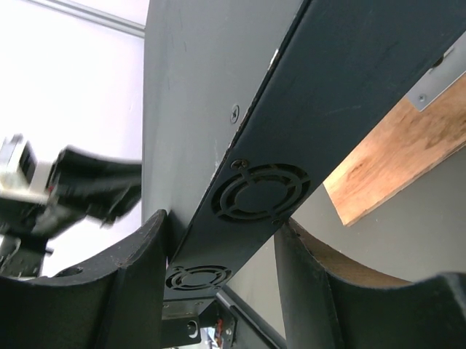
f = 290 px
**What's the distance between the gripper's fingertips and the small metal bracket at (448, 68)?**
32.4 cm in a straight line.

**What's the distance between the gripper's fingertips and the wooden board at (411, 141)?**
30.0 cm in a straight line.

